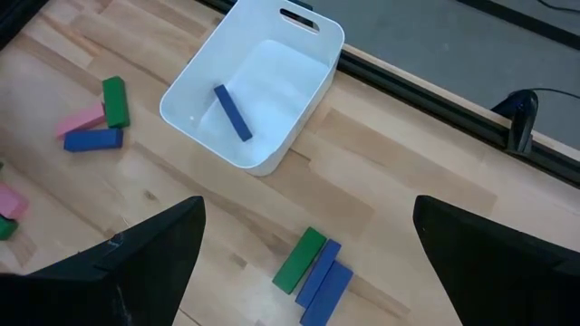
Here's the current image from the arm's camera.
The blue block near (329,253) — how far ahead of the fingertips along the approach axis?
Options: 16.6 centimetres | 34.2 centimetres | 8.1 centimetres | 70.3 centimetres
16.6 centimetres
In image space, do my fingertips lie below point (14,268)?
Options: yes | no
no
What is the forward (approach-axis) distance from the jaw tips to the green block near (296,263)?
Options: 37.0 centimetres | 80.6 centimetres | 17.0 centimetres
17.0 centimetres
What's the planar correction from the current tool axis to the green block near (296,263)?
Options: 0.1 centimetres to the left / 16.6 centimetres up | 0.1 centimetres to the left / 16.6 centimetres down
0.1 centimetres to the left / 16.6 centimetres down
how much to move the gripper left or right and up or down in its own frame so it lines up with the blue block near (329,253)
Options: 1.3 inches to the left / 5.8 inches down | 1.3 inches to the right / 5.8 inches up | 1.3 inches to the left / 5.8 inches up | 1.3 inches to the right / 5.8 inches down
1.3 inches to the right / 5.8 inches down
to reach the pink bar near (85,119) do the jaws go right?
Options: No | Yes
No
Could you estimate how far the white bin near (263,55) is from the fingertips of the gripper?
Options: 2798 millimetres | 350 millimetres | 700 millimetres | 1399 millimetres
350 millimetres
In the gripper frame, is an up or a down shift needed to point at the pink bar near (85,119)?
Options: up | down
down
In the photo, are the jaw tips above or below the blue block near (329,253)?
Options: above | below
above
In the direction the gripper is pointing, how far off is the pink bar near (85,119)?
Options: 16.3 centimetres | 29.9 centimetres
29.9 centimetres
